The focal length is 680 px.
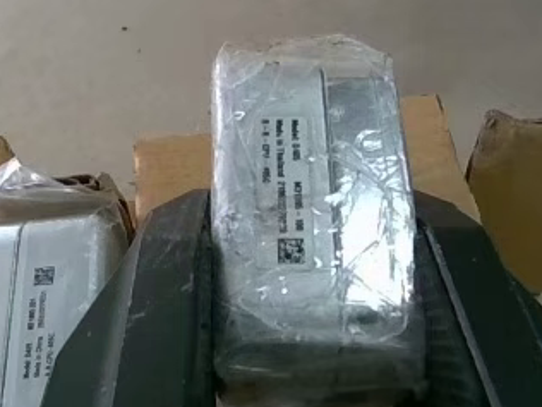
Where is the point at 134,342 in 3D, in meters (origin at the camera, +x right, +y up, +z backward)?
(-0.013, -0.013, -0.065)

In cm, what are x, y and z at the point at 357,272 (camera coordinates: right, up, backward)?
(0.9, -0.7, -7.2)

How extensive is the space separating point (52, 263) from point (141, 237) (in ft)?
0.079

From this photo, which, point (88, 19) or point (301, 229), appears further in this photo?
point (88, 19)

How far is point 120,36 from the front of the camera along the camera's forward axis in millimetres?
199

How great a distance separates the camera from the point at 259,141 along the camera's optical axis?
0.255 ft

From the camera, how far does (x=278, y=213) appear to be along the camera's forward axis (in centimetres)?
7.4

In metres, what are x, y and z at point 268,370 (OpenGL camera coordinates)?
(0.000, -0.017, -0.070)

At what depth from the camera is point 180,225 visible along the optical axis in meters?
0.081

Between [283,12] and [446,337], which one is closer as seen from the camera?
[446,337]

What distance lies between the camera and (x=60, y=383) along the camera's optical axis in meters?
0.063

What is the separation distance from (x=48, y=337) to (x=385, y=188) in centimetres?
5.0

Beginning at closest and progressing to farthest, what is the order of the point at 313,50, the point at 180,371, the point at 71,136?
the point at 180,371 < the point at 313,50 < the point at 71,136

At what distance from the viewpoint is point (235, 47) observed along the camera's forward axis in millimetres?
90

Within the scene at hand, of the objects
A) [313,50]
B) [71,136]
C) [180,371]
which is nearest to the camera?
[180,371]

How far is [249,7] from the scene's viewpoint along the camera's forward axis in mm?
205

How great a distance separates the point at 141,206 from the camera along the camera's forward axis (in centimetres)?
11.3

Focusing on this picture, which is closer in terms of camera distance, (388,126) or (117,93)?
(388,126)

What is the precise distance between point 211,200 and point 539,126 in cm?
5.2

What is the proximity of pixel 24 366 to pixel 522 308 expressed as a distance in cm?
6.2

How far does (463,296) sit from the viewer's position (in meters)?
0.069
